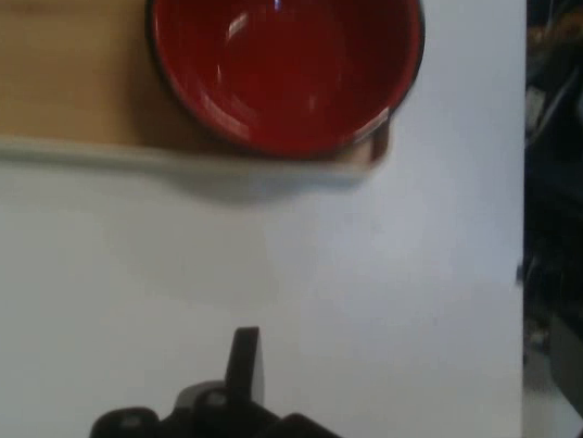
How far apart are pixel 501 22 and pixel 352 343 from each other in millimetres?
240

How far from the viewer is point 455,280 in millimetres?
414

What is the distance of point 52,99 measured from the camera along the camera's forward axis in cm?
40.2

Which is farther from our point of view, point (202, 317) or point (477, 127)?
point (477, 127)

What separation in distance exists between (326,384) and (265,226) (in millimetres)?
102

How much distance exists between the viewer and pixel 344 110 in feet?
1.319

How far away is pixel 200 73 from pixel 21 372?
0.202 m

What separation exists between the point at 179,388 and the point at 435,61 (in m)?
0.266

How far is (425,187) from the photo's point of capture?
16.66 inches

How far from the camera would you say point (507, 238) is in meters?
0.424

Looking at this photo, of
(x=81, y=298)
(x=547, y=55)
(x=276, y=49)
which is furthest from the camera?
(x=547, y=55)

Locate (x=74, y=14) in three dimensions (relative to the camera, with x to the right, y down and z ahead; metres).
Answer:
(-0.135, -0.128, 0.414)

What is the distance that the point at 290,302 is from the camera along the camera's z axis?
0.398 m

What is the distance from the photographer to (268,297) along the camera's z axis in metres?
0.397

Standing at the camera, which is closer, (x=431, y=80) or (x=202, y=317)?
(x=202, y=317)

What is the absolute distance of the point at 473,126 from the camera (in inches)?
17.13

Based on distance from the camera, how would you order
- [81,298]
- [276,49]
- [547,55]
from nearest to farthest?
[81,298]
[276,49]
[547,55]

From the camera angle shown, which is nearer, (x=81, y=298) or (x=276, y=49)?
(x=81, y=298)

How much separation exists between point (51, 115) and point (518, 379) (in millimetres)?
328

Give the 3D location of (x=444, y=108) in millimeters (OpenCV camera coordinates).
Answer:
(100, -73, 435)

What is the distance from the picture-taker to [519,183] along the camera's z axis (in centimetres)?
43.2

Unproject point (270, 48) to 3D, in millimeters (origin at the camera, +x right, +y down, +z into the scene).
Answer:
(-13, -109, 422)

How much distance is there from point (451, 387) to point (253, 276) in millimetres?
138
